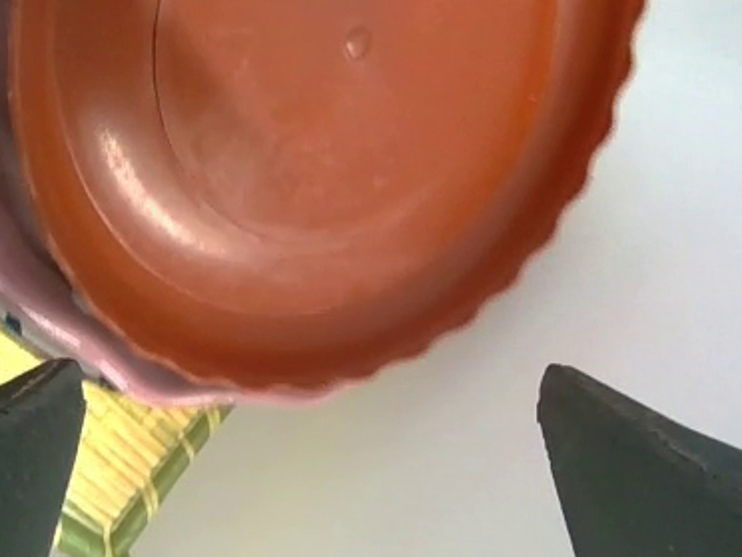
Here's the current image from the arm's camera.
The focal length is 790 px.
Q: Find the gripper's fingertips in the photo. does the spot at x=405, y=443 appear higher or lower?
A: lower
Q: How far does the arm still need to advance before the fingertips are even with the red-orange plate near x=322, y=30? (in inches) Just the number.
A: 3.3
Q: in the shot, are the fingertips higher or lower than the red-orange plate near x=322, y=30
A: lower
